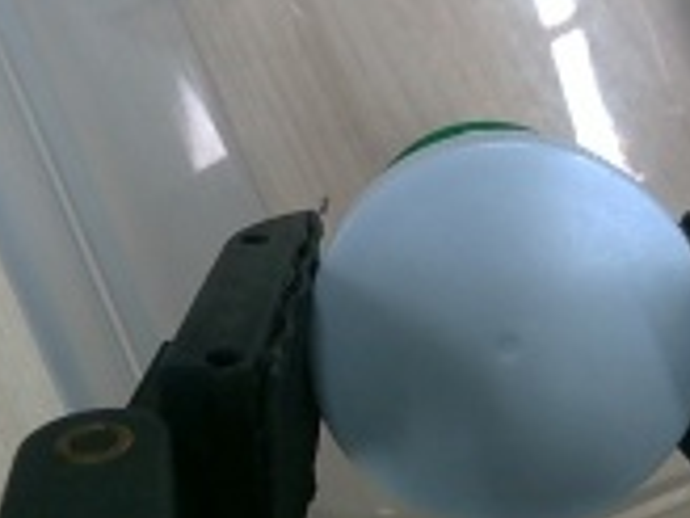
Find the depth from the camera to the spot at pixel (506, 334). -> The camera is separated from the spot at pixel (506, 334) by 86 mm.
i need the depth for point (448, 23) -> The camera's distance to point (448, 23) comes out to 183 mm.
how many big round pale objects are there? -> just one
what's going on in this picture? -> a close-up of a smooth, round, pale bluish object with a bit of green behind its edge, between black gripper fingers over a shiny surface.
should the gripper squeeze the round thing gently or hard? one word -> gently
